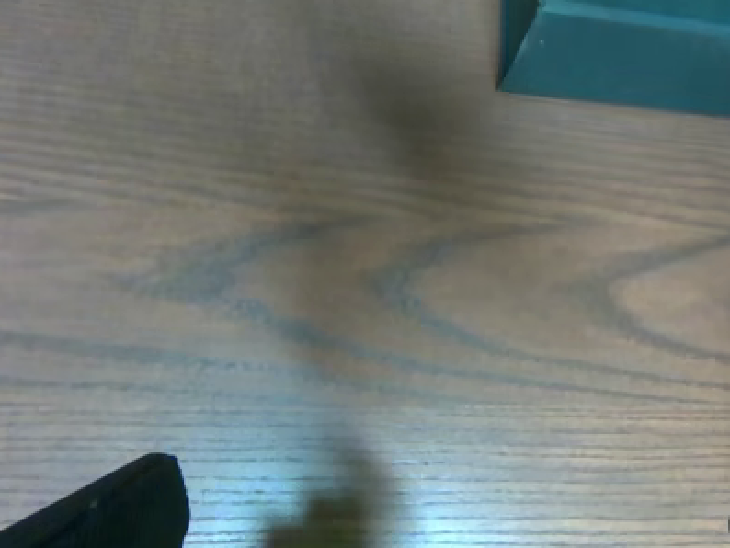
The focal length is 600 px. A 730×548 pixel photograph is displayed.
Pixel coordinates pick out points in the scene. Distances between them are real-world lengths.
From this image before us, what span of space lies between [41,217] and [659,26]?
30.0 centimetres

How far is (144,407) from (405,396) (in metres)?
0.122

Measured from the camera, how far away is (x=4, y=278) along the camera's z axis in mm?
304

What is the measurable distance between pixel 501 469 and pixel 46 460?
0.691ft

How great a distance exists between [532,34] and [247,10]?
15.4cm

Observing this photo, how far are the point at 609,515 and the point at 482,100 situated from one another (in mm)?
231

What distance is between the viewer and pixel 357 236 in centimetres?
31.0

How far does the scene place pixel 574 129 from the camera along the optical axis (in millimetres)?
322

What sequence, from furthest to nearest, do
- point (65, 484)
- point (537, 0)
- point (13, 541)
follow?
point (65, 484) > point (537, 0) > point (13, 541)

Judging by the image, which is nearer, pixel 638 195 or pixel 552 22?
pixel 552 22

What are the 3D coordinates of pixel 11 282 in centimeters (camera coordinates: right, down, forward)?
(-16.2, 0.4, 30.4)

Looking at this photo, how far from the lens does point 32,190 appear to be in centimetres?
31.0

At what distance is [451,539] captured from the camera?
0.288m

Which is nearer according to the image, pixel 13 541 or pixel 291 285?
pixel 13 541

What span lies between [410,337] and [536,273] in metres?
0.075

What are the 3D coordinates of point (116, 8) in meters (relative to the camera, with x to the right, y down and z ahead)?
(-0.125, -0.136, 0.326)

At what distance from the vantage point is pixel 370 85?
0.323m

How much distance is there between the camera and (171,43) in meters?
0.324

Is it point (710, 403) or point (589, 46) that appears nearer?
point (589, 46)

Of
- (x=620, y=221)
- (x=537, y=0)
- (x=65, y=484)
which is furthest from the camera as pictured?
(x=620, y=221)

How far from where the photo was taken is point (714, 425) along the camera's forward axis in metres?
0.298

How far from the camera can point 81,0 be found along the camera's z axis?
326mm

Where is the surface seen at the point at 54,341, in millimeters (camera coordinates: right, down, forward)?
(-142, 31, 300)
